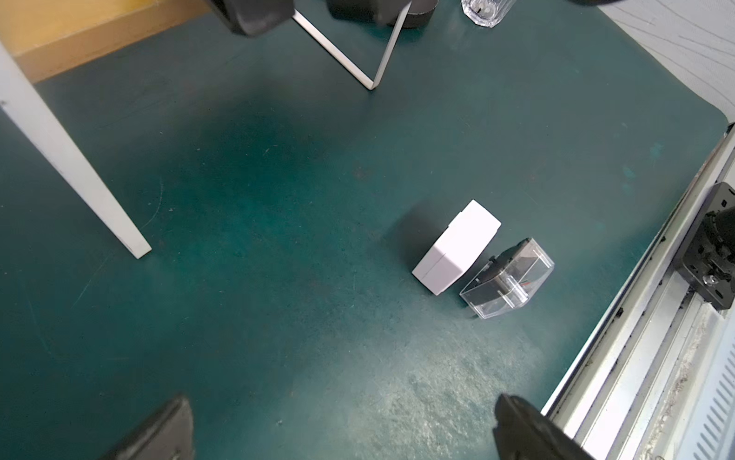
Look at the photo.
So how far is pixel column 370, row 123 from pixel column 279, row 289, in metres?

They're about 0.196m apart.

So how far is pixel column 583, row 36 from pixel column 474, row 108, in metres?

They're about 0.312m apart.

So how far is pixel column 63, row 273 from pixel column 219, row 88, in metres?

They're about 0.201m apart.

How far does pixel column 56, row 459 lie from the point of view of this shot, in metres?

It's roughly 0.172m from the lens.

Depth of pixel column 474, row 108 from the viewer, in metres?

The depth is 0.402m.

Pixel column 583, row 36 or pixel column 370, row 123, farther from camera?

My answer is pixel column 583, row 36.

Does pixel column 279, row 289 lie beyond 0.2m of the camera? Answer yes or no.

yes

Camera-wise, pixel column 219, row 88 or pixel column 63, row 273, which is closer?

Pixel column 63, row 273, by the look of it.

